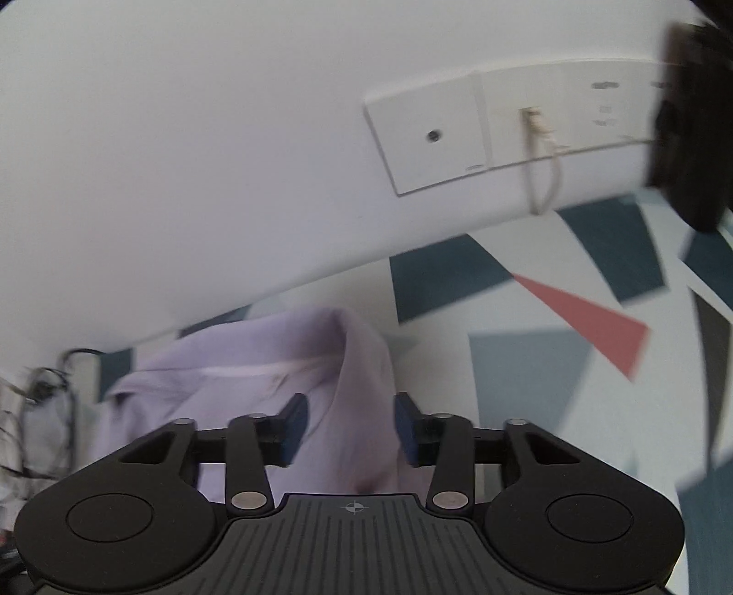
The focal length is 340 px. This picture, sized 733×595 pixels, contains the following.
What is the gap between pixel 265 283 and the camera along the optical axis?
0.35m

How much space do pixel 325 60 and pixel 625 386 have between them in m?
0.31

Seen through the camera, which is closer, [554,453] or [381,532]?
[381,532]

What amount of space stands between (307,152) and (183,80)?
4.53 inches

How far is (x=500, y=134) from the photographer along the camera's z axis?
0.24 metres

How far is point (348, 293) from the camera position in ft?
1.02

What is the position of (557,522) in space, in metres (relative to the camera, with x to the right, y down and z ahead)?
(0.036, 0.036, 0.045)

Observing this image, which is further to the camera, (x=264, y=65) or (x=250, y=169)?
(x=250, y=169)

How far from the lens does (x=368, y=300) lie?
30.2 cm

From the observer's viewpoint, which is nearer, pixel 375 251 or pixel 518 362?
pixel 518 362

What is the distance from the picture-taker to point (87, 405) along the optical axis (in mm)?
379

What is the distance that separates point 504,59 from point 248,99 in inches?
7.52

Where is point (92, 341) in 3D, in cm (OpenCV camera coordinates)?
(-37.7, 3.2, 39.7)

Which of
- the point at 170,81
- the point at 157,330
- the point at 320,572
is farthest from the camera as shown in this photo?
the point at 157,330

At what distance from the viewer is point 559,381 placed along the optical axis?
0.21 meters

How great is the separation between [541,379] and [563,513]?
196 millimetres

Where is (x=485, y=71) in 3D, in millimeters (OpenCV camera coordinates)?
(98, -183, 192)

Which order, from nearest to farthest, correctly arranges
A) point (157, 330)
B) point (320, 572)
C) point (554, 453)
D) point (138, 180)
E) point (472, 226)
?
point (320, 572) < point (554, 453) < point (138, 180) < point (472, 226) < point (157, 330)

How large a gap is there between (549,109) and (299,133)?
20.6cm

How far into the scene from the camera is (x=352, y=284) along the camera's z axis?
1.037 ft

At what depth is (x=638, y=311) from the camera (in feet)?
0.68

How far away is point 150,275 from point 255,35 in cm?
26.4

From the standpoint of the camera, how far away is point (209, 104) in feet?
0.65
